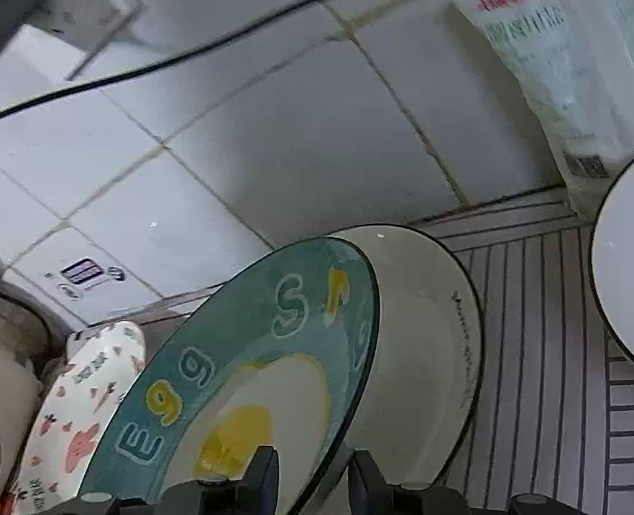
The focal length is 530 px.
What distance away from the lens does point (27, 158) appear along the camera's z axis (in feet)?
1.23

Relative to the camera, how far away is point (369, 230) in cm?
28.6

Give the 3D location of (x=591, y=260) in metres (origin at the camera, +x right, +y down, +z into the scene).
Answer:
(0.092, -0.002, 0.165)

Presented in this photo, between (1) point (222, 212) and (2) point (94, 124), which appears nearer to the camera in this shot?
(2) point (94, 124)

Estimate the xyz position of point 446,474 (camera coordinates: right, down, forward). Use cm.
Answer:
(5.6, 9.1, 21.0)

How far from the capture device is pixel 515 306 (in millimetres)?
246

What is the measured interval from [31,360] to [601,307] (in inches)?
25.48

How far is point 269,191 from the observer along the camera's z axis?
0.36m

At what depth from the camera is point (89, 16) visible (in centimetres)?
26.0

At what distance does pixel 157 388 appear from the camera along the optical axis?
0.874ft

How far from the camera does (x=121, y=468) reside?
24.3cm

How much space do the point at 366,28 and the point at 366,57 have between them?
1.8 cm

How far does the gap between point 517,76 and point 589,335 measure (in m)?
0.11

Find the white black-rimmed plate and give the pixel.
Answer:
(432, 348)

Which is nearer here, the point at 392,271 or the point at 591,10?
the point at 591,10

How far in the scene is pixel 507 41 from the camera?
19.5 centimetres

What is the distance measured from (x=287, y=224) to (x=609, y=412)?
0.25 m

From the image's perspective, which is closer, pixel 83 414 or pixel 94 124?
pixel 94 124
